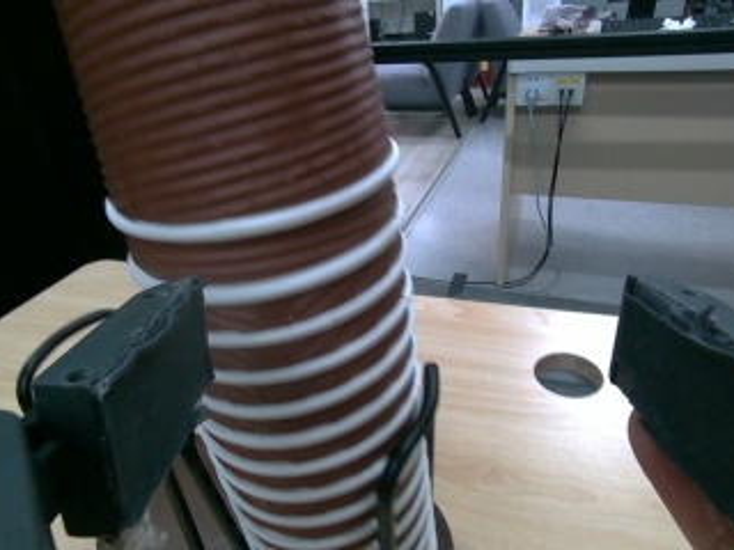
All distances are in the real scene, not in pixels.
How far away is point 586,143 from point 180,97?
1436 millimetres

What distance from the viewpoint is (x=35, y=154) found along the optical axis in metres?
1.14

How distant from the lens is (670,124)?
1.27 m

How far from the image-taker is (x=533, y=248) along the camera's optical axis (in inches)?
73.38

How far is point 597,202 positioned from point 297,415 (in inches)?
89.82

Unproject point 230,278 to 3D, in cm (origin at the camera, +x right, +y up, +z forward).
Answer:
(-3.5, -0.1, 12.8)

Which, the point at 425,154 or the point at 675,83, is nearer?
the point at 675,83

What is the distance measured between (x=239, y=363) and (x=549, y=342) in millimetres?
329

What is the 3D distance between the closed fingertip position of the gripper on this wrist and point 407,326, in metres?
0.06

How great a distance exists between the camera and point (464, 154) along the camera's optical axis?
2862 millimetres

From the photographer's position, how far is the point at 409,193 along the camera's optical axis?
2435mm

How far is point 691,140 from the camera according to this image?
127.4 centimetres

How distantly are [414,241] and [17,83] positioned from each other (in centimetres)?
134.5

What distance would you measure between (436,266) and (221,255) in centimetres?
171.4

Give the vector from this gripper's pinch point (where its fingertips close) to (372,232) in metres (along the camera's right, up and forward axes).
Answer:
(-0.008, 0.018, 0.028)

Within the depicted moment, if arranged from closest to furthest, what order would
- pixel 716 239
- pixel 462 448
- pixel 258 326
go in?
pixel 258 326
pixel 462 448
pixel 716 239

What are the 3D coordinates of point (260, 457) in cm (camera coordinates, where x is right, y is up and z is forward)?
(-3.5, -6.0, 16.3)

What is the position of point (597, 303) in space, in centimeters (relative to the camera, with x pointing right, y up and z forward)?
(71.3, -8.9, 153.4)

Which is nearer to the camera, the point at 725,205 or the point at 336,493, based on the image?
the point at 336,493

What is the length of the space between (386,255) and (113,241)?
139.7cm

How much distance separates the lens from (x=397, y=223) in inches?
5.87

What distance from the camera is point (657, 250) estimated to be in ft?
5.81

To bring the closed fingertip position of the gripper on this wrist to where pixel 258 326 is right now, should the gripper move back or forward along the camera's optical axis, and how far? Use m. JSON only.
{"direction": "forward", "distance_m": 0.022}

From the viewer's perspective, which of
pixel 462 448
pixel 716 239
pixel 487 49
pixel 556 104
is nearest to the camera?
pixel 462 448

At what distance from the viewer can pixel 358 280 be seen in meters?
0.14

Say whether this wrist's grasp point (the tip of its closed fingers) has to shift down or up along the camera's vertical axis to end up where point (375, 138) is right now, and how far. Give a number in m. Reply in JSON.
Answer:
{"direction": "up", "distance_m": 0.044}

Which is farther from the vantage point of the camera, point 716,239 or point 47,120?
point 716,239
